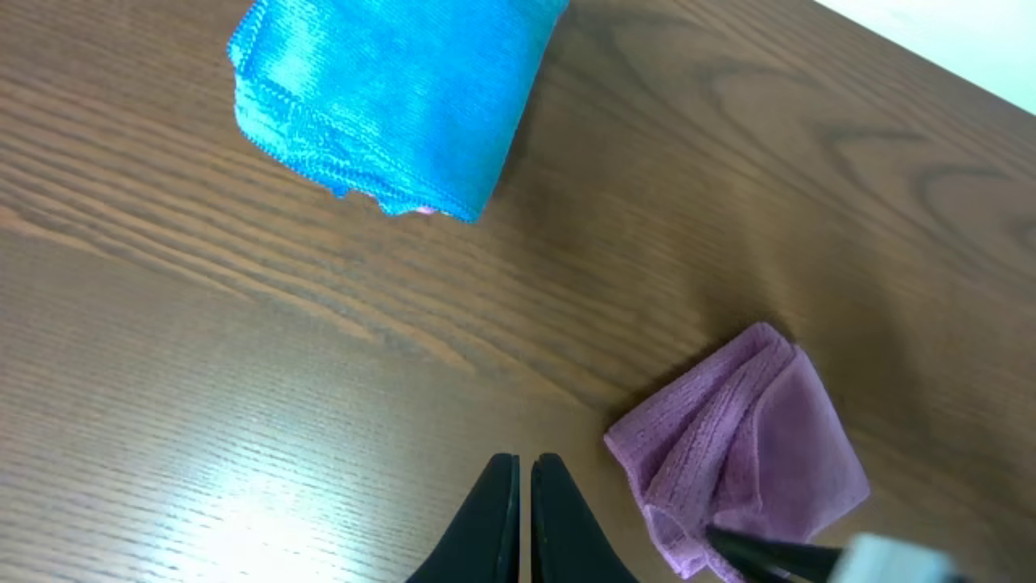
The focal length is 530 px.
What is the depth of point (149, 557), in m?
0.285
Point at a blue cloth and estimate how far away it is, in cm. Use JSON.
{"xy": [386, 81], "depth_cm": 24.3}
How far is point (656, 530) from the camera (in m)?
0.320
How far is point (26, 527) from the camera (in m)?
0.274
